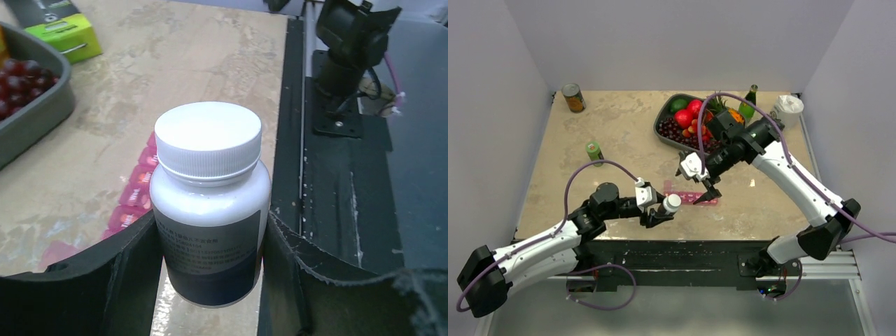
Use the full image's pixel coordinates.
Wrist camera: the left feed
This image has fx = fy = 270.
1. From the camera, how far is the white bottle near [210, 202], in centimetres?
9.2cm
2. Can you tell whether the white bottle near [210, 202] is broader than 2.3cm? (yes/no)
Yes
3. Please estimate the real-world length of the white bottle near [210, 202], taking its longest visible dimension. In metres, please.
0.092m
